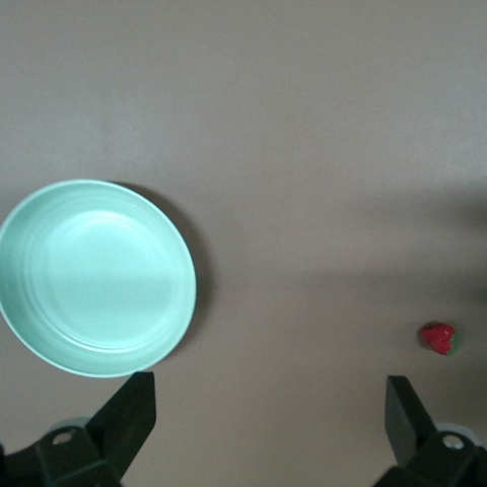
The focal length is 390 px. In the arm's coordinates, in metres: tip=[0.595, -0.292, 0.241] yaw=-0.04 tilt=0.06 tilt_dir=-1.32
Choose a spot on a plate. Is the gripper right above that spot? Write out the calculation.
Plate: pixel (94, 273)
Spot straight below the gripper: (281, 273)
Gap right in the image ≈ -0.191 m
Gap up in the image ≈ 0.003 m
Image right, in the arm's axes = (cos(yaw), sin(yaw)) = (cos(-0.04), sin(-0.04)) = (0.999, -0.040)
Image up, in the arm's axes = (-sin(yaw), cos(yaw)) = (0.040, 0.999)
Move = gap right · image right + gap up · image up = -0.191 · (0.999, -0.040) + 0.003 · (0.040, 0.999) = (-0.191, 0.011) m
Goal = tip + move = (0.595, -0.292) + (-0.191, 0.011) = (0.404, -0.281) m
Length of the move = √((-0.191)² + 0.011²) = 0.191 m
Lined up (within 0.02 m)? 0.191 ≥ 0.02, so no
